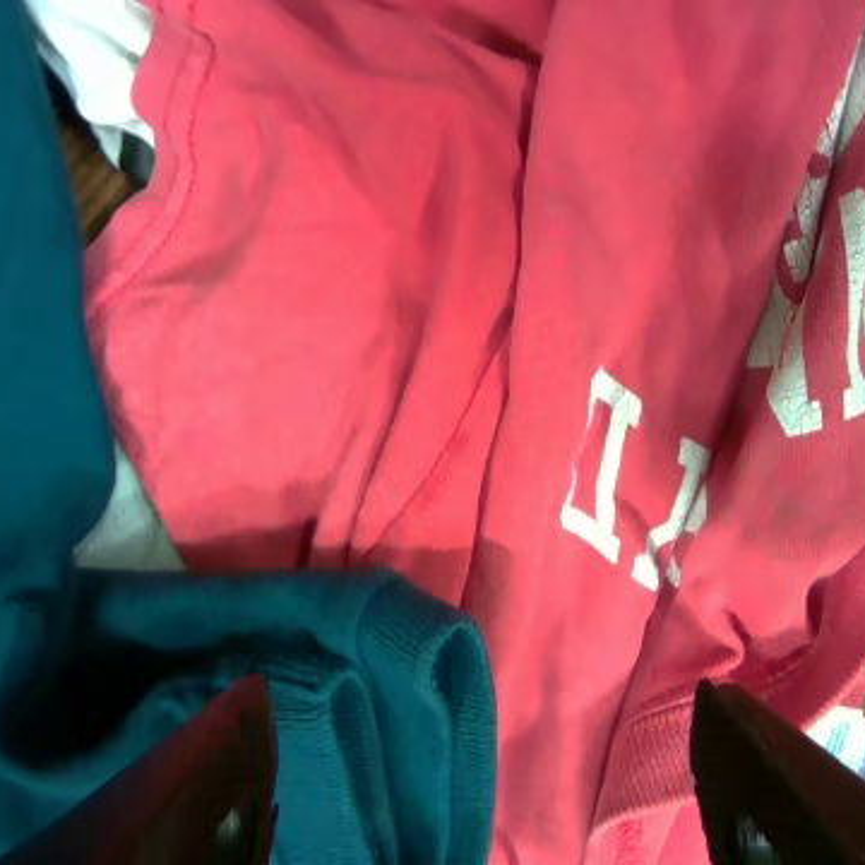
**Say whether the red shirt at column 505, row 361 is less than 5cm from the pincer tips.**
Nope

